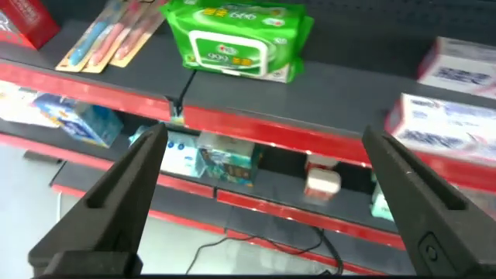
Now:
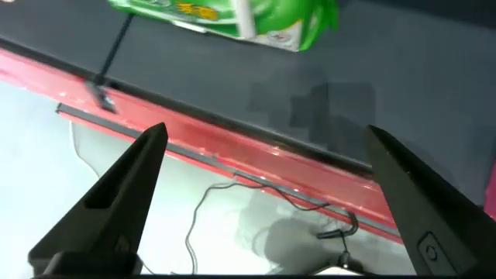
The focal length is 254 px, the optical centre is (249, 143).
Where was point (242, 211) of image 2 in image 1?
[234, 267]
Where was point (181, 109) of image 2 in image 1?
[229, 111]
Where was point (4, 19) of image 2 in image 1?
[120, 74]
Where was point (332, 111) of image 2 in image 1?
[308, 106]
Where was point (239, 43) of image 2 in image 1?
[256, 80]
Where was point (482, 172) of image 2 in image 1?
[382, 126]
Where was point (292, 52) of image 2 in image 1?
[283, 83]
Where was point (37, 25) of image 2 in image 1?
[140, 76]
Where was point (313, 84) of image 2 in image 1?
[296, 96]
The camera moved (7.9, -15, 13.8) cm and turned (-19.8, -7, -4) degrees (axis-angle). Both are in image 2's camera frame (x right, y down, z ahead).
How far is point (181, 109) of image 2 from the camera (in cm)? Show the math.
Same point in image 1: (229, 111)
Lens distortion: small
With the camera's turn undone = (229, 111) rotated by (19.8, 7, 4) degrees = (266, 13)
Parallax in y = 13 - 109 = -96 px
Pixels from centre = 13 - 143 = -130 px
Depth = (focal length · move down - pixels from centre · move ahead) / parallax = (254 · (-15) - (-130) · 13.8) / (-96) = (-3810 - (-1794)) / (-96) = -2016 / (-96) = 21.0 cm
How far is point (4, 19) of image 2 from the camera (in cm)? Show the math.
Same point in image 1: (120, 74)
Lens distortion: small
With the camera's turn undone = (120, 74) rotated by (19.8, 7, 4) degrees = (147, -37)
Parallax in x = 147 - 4 = 143 px
Pixels from centre = 147 - 249 = -102 px
Depth = (focal length · move right - pixels from centre · move ahead) / parallax = (254 · 7.9 - (-102) · 13.8) / 143 = (2006.6 - (-1407.6)) / 143 = 3414.2 / 143 = 23.9 cm
